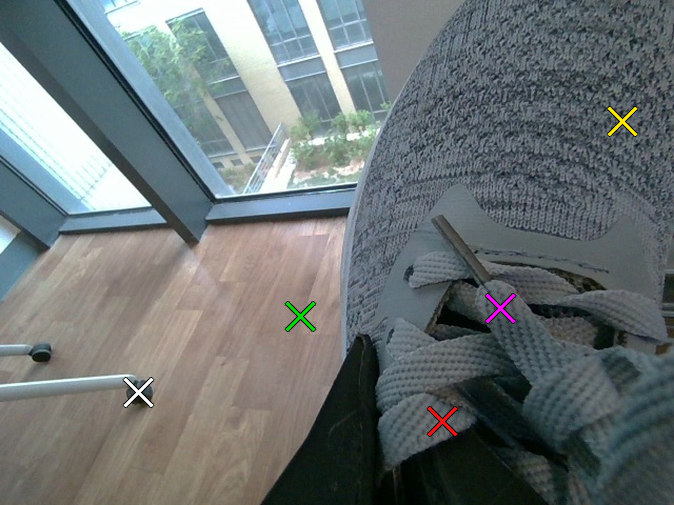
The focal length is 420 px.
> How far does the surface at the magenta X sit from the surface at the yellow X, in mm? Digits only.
59
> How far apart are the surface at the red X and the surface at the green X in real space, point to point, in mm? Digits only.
948
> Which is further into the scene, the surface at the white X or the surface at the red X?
surface at the white X
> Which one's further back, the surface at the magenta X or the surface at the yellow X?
surface at the yellow X
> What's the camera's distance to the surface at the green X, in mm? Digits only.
999
